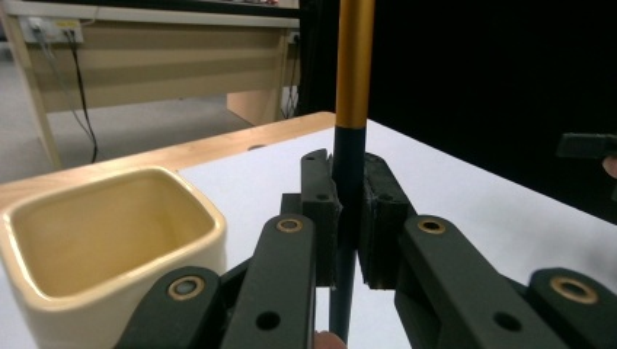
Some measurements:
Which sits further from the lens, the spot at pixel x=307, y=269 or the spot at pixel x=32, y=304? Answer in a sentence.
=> The spot at pixel x=32, y=304 is further.
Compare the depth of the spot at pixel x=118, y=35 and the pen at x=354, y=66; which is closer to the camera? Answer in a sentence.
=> The pen at x=354, y=66 is in front.
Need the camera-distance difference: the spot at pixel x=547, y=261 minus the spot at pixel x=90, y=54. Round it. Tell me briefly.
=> Approximately -36 inches.
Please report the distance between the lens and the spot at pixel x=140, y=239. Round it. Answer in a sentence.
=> The depth is 8 inches.
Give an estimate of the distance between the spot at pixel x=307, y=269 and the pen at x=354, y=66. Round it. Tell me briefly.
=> Estimated: 2 inches.
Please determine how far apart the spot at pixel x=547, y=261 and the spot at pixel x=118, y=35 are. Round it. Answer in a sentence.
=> They're about 61 inches apart.
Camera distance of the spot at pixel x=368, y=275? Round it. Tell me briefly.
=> Close to 3 inches.
